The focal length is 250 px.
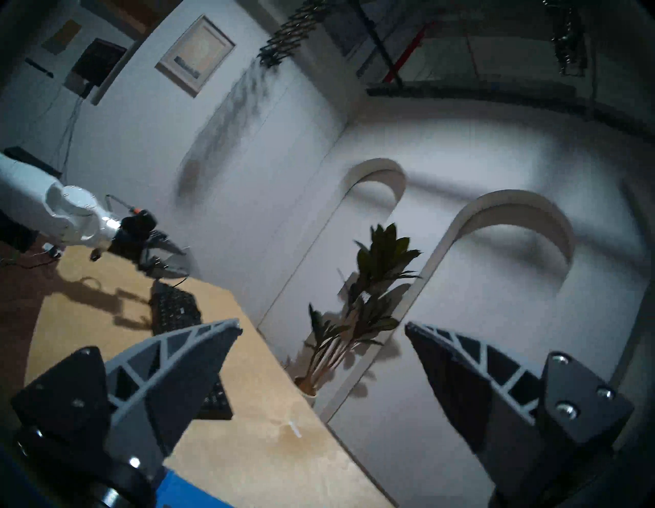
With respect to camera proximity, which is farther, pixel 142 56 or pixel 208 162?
pixel 208 162

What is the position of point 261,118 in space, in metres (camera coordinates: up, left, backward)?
(1.271, 0.594, -2.266)

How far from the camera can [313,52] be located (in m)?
2.23

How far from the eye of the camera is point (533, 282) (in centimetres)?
142.6

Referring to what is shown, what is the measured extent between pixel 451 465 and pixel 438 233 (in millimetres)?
1451

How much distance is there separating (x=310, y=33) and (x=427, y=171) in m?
1.75

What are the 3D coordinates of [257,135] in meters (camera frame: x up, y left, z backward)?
(1.128, 0.636, -2.315)

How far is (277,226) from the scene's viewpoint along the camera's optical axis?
2894 mm

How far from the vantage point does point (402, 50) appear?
365.4 cm

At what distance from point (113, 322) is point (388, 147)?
8.267ft

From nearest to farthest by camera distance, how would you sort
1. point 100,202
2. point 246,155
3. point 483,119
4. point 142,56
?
point 142,56, point 100,202, point 483,119, point 246,155

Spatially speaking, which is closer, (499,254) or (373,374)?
(499,254)

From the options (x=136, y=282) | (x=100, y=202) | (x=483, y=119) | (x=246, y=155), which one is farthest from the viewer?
(x=246, y=155)

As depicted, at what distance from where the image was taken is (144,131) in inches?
68.87

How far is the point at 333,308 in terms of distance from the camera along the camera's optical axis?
6.711ft

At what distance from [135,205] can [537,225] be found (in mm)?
3107

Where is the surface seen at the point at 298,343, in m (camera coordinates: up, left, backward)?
(-0.871, 0.239, -2.349)

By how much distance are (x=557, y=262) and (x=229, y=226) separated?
2.76m

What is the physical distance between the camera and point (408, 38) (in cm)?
357.9

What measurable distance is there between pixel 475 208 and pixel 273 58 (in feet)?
5.81

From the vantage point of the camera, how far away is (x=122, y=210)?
6.167ft

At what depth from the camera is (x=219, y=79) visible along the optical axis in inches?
75.14

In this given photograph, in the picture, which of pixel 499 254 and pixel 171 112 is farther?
pixel 171 112
